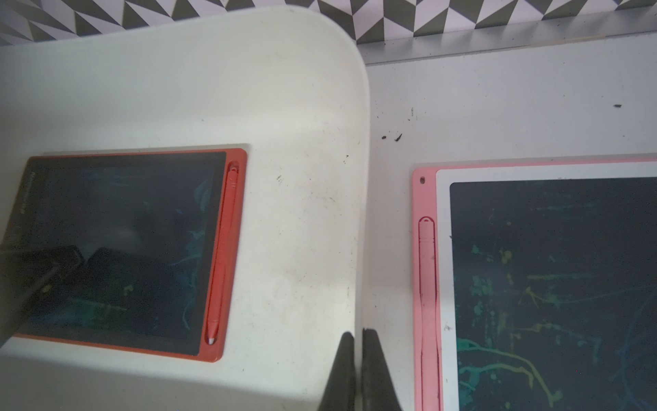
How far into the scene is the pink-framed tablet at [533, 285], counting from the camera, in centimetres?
about 14.1cm
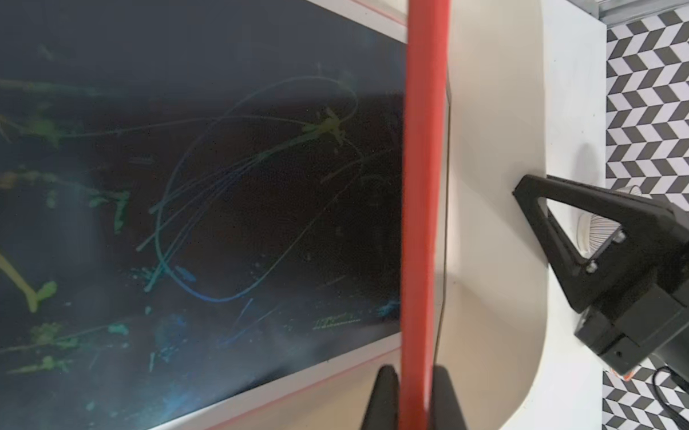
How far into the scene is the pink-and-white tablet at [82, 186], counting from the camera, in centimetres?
about 12.9cm
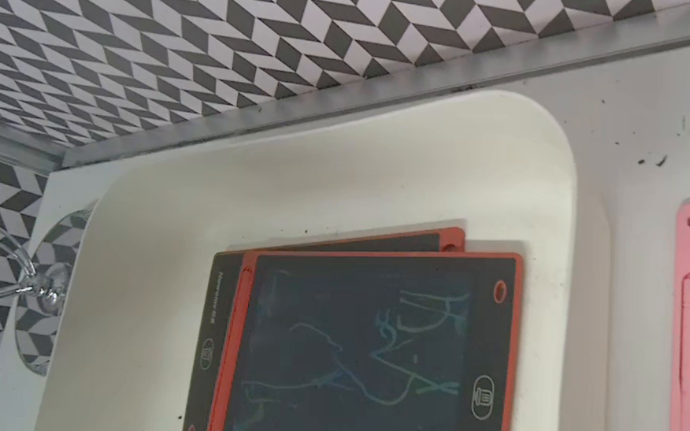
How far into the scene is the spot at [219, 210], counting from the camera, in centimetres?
about 44.2cm
